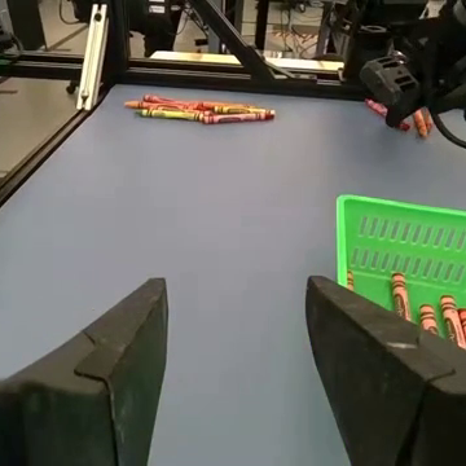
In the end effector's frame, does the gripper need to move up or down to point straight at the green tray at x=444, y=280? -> down
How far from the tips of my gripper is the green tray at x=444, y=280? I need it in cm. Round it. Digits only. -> 25
